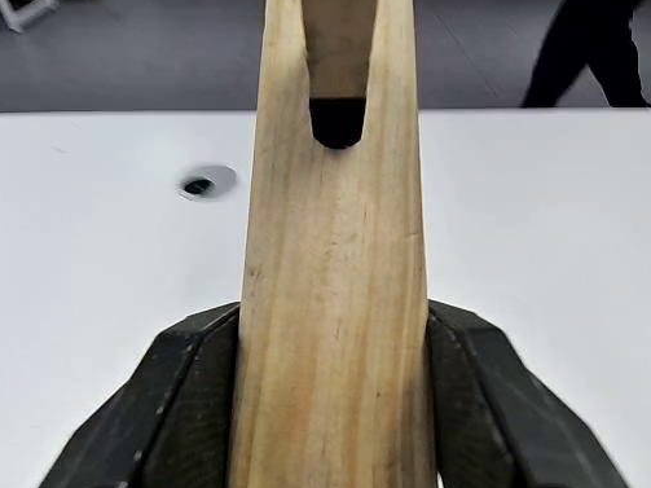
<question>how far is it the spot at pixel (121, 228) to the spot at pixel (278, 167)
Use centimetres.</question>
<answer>29.1 cm.</answer>
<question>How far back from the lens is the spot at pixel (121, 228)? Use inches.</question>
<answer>13.3 in.</answer>
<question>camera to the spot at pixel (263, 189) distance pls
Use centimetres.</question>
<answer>9.4 cm.</answer>
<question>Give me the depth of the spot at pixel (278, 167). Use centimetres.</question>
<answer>9.6 cm.</answer>
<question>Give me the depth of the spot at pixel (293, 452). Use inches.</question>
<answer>2.8 in.</answer>
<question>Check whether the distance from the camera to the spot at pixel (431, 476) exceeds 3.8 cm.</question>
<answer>Yes.</answer>
